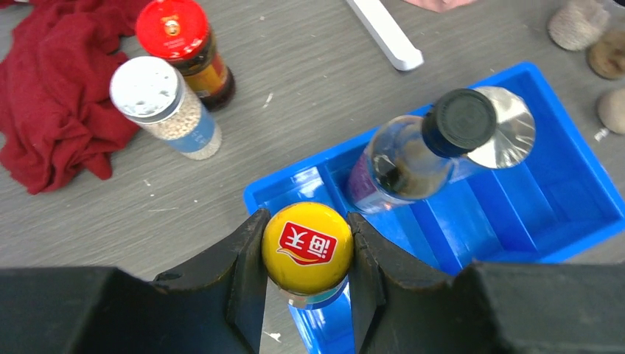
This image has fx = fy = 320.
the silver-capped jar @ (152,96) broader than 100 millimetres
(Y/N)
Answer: N
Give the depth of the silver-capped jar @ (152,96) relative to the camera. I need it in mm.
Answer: ~265 millimetres
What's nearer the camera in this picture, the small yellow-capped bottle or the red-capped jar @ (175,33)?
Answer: the small yellow-capped bottle
